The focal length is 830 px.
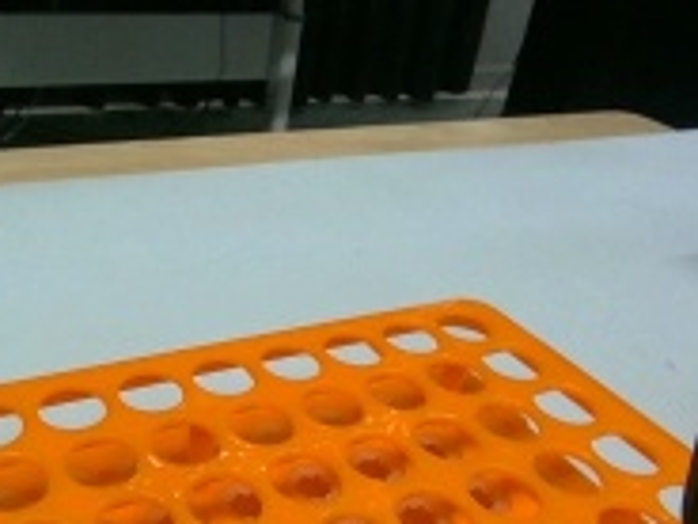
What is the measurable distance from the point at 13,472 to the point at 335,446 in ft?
0.271

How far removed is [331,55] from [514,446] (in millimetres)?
2408

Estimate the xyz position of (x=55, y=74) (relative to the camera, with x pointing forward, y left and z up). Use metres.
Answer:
(1.737, 0.633, 0.407)

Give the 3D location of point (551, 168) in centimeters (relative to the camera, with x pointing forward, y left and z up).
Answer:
(58.5, -13.1, 6.0)

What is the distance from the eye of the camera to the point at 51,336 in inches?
12.30

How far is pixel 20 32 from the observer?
1.654 metres

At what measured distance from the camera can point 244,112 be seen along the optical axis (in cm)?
242.3

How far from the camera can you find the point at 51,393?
21.0cm

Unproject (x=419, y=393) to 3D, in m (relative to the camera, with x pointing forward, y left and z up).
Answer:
(0.247, -0.020, -0.039)

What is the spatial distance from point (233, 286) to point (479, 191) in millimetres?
208

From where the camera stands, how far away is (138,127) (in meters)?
2.198

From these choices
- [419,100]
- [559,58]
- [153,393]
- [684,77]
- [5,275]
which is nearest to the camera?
[153,393]

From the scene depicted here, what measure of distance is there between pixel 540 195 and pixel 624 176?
0.293 feet

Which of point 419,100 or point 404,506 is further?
point 419,100

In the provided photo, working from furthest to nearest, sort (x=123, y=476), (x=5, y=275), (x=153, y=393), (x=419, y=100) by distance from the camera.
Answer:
1. (x=419, y=100)
2. (x=5, y=275)
3. (x=153, y=393)
4. (x=123, y=476)

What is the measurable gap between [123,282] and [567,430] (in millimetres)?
203

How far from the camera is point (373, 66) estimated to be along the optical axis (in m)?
2.650

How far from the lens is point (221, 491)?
0.646 feet

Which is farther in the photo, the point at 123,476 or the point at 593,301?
the point at 593,301

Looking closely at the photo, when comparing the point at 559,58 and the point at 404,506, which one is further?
the point at 559,58

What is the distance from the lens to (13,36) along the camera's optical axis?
1647 millimetres

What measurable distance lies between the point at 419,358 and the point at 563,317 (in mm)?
164

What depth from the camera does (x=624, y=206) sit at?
1.788 ft
